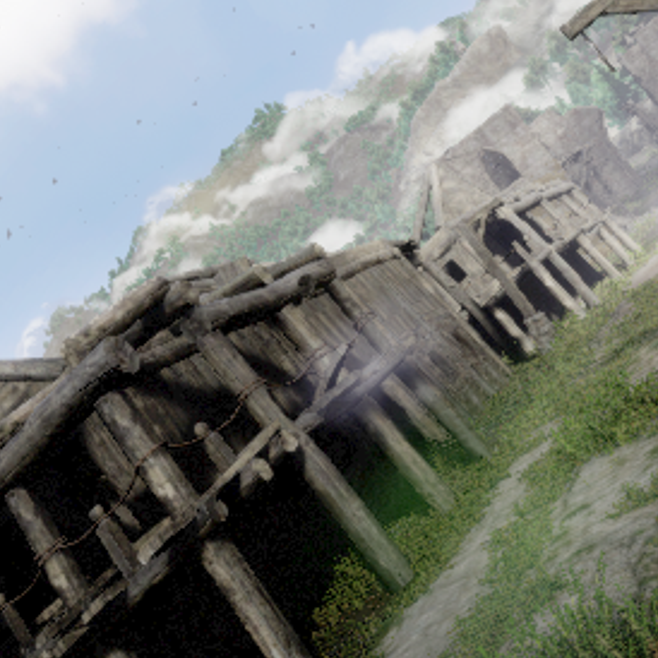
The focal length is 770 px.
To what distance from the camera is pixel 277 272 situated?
15768mm

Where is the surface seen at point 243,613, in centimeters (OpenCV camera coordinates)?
(-98, 315, 877)

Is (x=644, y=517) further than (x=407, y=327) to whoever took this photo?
No

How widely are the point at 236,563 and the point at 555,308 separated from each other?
25879 millimetres

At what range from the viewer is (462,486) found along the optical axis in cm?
1354

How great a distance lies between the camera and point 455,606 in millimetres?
8234

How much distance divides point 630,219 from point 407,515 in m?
43.9

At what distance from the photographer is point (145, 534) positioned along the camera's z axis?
38.5 ft

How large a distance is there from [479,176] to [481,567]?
43990 millimetres

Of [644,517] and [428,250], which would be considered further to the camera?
[428,250]

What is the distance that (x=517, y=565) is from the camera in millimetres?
8196

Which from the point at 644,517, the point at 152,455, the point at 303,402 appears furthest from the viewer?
the point at 303,402

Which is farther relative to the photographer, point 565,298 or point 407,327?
point 565,298

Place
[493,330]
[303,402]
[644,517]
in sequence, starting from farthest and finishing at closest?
[493,330] > [303,402] > [644,517]

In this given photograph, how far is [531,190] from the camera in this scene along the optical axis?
33.7 meters

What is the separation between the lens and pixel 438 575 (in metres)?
9.46

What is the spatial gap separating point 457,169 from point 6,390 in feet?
136

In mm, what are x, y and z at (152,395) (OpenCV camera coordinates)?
(-3043, 1095, 13041)

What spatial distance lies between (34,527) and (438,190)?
26.0 meters

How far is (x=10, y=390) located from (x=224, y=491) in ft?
18.5

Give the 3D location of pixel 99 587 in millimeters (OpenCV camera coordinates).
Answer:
(-3041, 3364, 10152)

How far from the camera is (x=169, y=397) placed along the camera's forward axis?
13.3m

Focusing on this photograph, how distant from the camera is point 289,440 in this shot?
10598 mm
